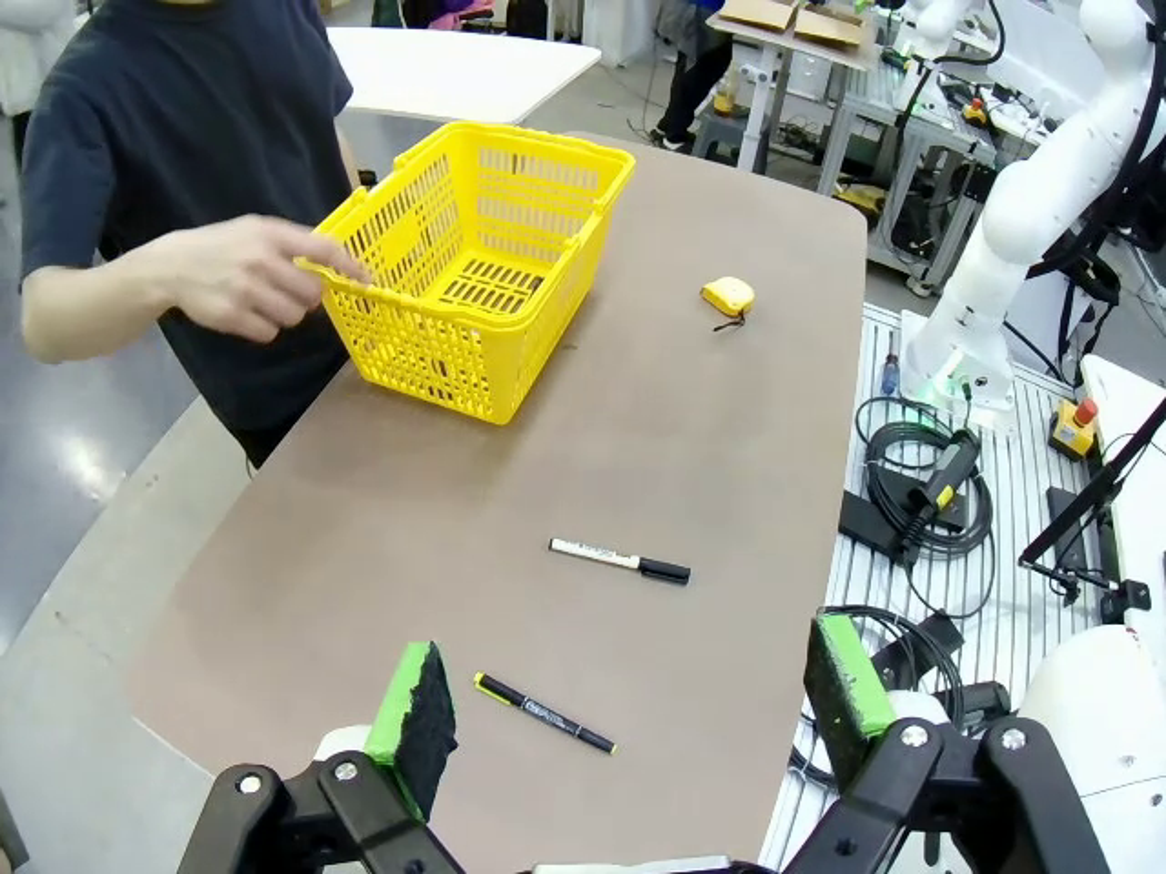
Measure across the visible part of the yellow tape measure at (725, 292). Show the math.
Physical size ≈ 6.5 cm
Opposite edges: (711, 281), (749, 310)
Apparent size = sqrt((749 - 711)^2 + (310 - 281)^2) = 48 px
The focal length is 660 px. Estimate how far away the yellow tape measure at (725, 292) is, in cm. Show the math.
Distance from the camera = focal length * physical size / apparent size = 660 * 6.5 / 48 = 89.4 cm
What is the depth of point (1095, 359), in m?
1.020
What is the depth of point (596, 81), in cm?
366.7
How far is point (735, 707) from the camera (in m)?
0.539
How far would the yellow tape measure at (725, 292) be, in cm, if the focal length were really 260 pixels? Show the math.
Distance from the camera = focal length * physical size / apparent size = 260 * 6.5 / 48 = 35.2 cm
